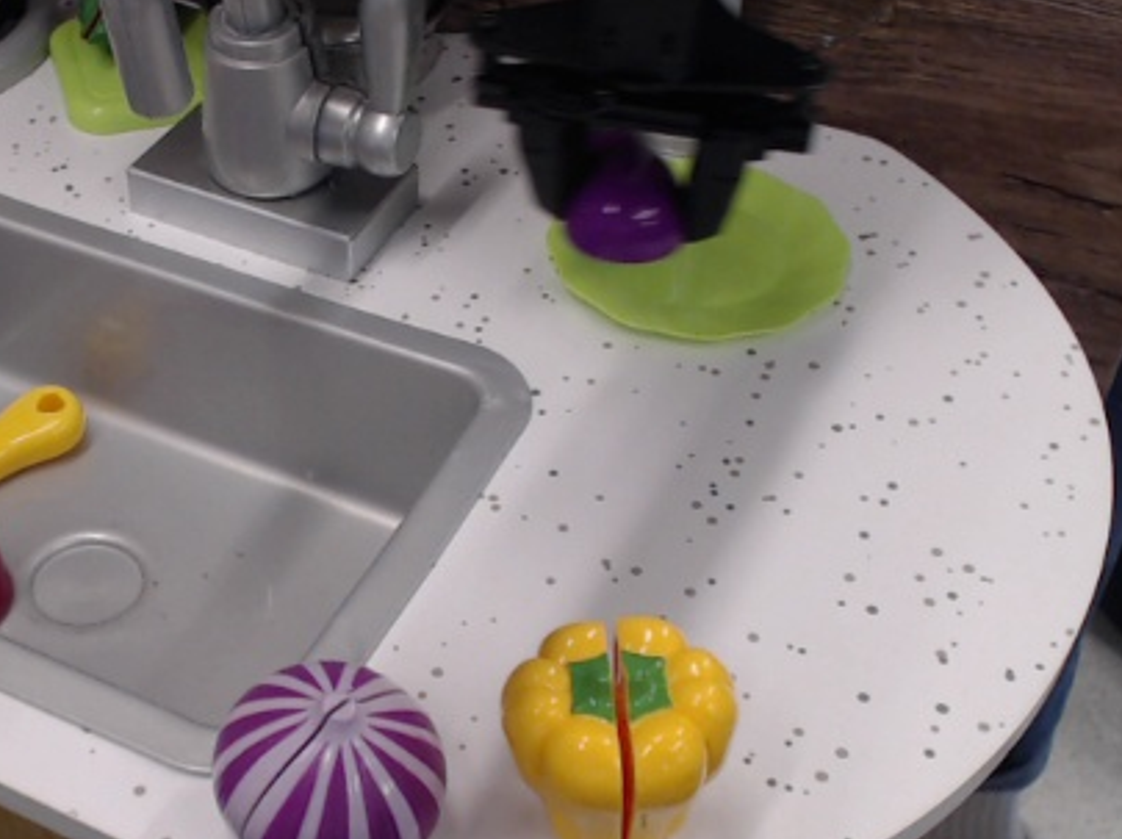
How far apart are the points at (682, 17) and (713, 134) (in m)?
0.043
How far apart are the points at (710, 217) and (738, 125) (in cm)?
3.9
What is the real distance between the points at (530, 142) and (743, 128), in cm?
6.4
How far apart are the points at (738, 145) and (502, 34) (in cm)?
7.5
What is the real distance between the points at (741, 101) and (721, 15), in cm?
2.6
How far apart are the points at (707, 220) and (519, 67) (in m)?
0.075
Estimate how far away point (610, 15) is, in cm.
46.1
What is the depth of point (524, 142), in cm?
51.0
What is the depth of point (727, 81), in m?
0.472
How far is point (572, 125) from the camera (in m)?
0.527
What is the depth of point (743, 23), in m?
0.482
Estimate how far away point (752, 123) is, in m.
0.482
